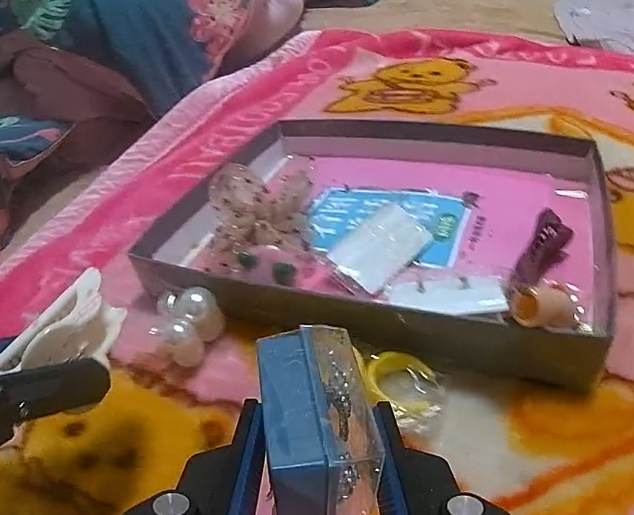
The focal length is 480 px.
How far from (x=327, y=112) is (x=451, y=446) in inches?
17.11

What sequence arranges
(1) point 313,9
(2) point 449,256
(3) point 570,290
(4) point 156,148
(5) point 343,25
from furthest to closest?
(1) point 313,9 > (5) point 343,25 > (4) point 156,148 > (2) point 449,256 > (3) point 570,290

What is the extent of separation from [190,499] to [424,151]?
15.05 inches

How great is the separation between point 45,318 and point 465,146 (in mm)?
348

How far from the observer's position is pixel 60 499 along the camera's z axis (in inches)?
7.94

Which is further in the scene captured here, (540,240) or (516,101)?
(516,101)

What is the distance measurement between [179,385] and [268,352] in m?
0.160

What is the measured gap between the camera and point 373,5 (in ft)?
3.895

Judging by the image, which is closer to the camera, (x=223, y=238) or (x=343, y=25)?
(x=223, y=238)

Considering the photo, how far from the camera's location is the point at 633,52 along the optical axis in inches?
23.72

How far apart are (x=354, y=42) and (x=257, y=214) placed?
1.629 ft

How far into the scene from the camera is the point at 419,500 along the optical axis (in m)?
0.079

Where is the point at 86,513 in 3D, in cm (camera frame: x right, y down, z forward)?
(-11.8, 12.7, 19.4)

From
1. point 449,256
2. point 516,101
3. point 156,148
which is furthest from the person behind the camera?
point 156,148

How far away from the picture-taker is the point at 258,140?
439 millimetres

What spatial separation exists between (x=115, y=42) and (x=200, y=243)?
1.122 ft

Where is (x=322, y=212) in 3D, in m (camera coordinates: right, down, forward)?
(0.004, -0.035, 0.368)

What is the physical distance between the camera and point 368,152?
17.17 inches

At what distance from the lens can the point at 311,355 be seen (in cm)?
11.4

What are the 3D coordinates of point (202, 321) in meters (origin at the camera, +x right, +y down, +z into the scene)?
(-0.066, 0.037, 0.267)

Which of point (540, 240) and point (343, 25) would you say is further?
point (343, 25)

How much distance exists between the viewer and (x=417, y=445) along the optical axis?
7.92 inches

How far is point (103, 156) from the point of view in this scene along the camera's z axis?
650 millimetres
